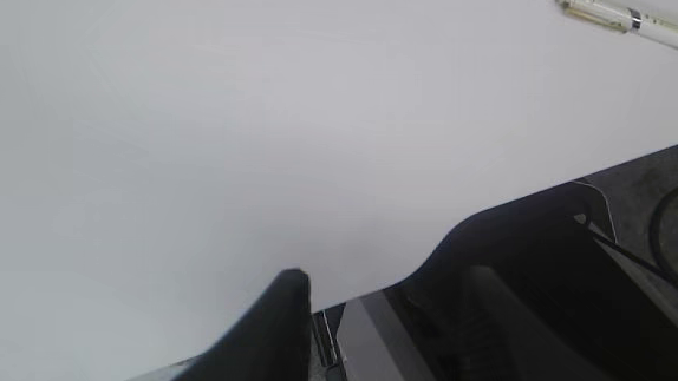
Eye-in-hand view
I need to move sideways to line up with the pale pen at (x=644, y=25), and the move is 154 millimetres right.
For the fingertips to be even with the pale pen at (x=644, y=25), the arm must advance 251 millimetres.
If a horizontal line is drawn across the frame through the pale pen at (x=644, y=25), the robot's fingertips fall below it.
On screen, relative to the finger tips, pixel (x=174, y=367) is lower.
